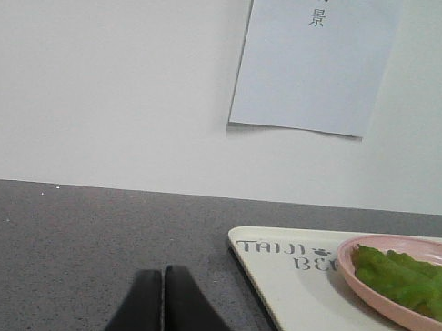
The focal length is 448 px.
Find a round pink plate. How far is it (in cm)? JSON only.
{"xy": [415, 314], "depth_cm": 35.0}
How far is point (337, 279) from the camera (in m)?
0.46
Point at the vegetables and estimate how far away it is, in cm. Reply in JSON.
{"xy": [411, 281], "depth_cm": 41.0}
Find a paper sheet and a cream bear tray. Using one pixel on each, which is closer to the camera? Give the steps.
Paper sheet: pixel (316, 53), depth ≈ 64.2 cm
Cream bear tray: pixel (306, 304), depth ≈ 40.2 cm
Compare the depths: 40.2 < 64.2
Closer: cream bear tray
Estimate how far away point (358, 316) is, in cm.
38.9
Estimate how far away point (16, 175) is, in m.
0.68
